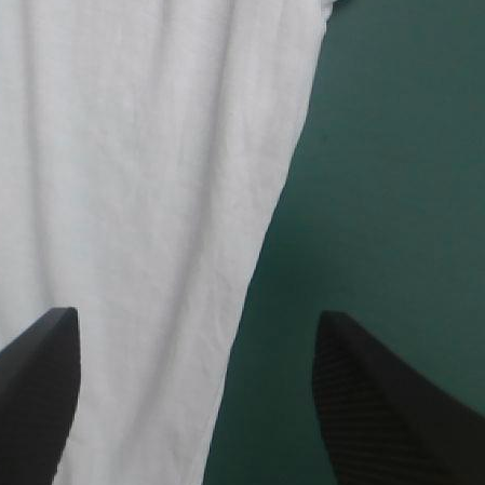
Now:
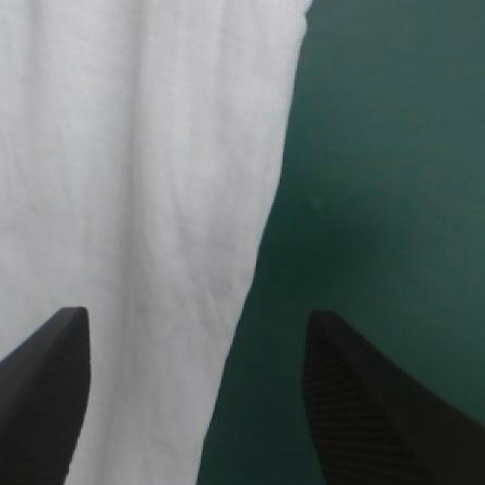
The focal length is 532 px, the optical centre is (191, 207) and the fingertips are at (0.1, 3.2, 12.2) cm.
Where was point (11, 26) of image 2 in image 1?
[149, 23]
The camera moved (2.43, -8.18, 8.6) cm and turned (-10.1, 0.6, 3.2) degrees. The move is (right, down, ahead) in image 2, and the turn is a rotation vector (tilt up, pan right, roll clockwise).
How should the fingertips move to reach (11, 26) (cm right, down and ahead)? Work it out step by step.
Match in image 1: (149, 23)
Lens distortion: small
Corrected for the turn = (149, 23) rotated by (10.1, -0.6, -3.2) degrees = (126, -87)
Disparity in x = 126 - 11 = 115 px
Pixels from centre = 126 - 191 = -65 px
Depth = (focal length * move right - pixels from centre * move ahead) / disparity = (532 * 2.43 - (-65) * 8.6) / 115 = (1292.76 - (-559)) / 115 = 1851.76 / 115 = 16.1 cm
Right of the camera = (x - centre x) * depth / focal length = (11 - 191) * 16.1 / 532 = -5.4 cm
Down from the camera = (y - centre y) * depth / focal length = (26 - 207) * 16.1 / 532 = -5.5 cm
From the fingertips = (right, down, depth) - fingertips = (-5.4, -5.5, 16.1) - (0.1, 3.2, 12.2) = (-5.5, -8.7, 3.9) cm
Between the fingers? no
